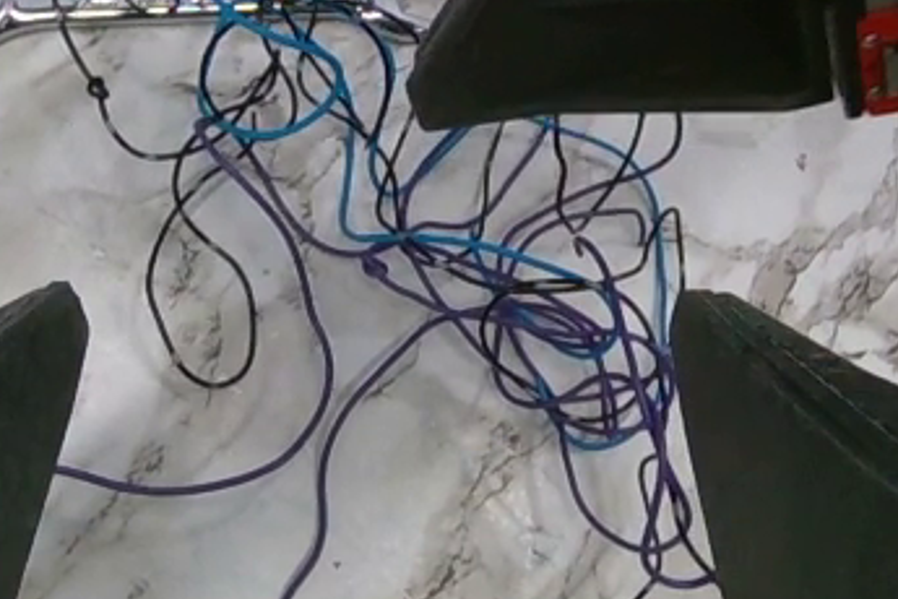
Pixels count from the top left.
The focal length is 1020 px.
**For alignment with the small silver wrench at [6, 9], would you move the gripper left or right?**
My answer: left.

**Is the small silver wrench at [6, 9] beyond where the jaws end up after a 58 millimeters advance along their pointing direction?**
yes

